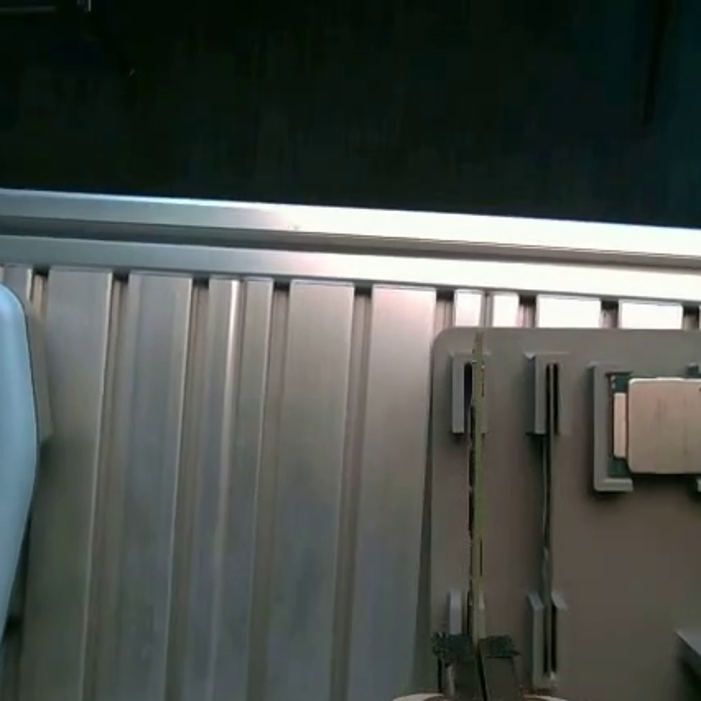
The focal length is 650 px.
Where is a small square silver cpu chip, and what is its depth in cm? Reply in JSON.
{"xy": [670, 415], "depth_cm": 29.0}
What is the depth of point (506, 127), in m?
1.180
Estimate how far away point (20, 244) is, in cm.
31.5
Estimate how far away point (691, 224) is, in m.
1.181
